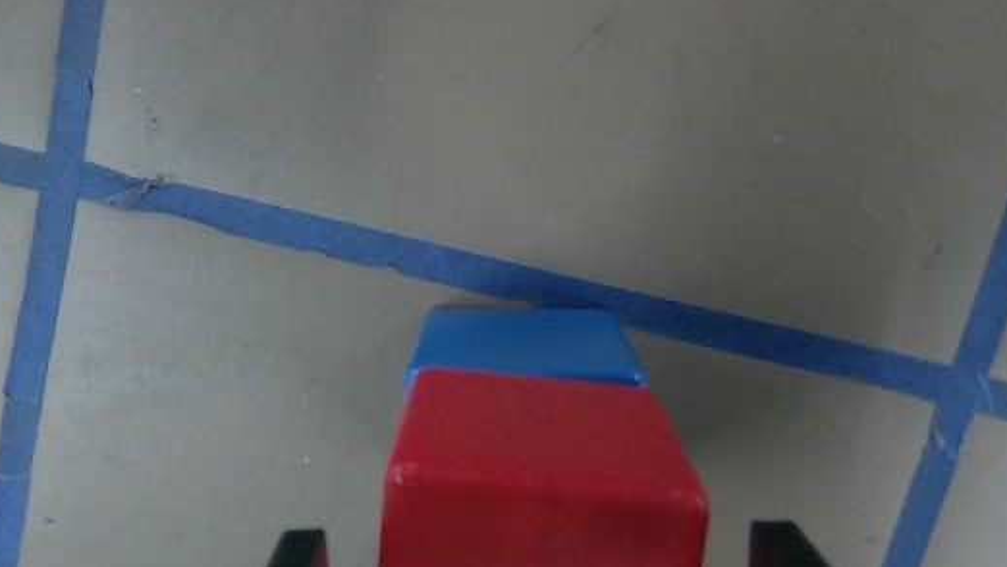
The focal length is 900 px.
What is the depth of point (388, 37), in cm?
21.8
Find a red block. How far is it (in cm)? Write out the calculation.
Position in the image: (548, 510)
Opposite edges: (382, 533), (701, 558)
Size in pixels = sqrt((701 - 382)**2 + (558 - 533)**2) = 320 px
Actual size ~ 4.8 cm
Distance = focal length * actual size / size in pixels = 900 * 4.8 / 320 = 13.5 cm
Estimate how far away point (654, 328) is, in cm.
22.9
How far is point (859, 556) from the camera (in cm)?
23.9
